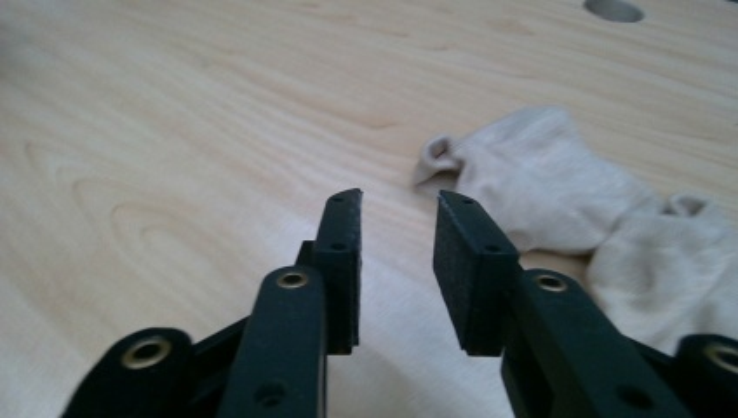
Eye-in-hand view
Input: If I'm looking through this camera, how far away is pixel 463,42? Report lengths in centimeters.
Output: Depth: 27.8 cm.
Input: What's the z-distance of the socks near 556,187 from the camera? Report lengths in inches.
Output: 6.3 in from the camera.
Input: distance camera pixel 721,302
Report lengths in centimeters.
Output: Estimated at 13.7 cm.
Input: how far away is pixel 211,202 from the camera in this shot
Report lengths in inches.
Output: 6.9 in or so.
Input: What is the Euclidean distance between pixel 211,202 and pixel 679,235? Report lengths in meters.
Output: Estimated: 0.199 m.
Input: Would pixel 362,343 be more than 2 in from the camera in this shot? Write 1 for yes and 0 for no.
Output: 1
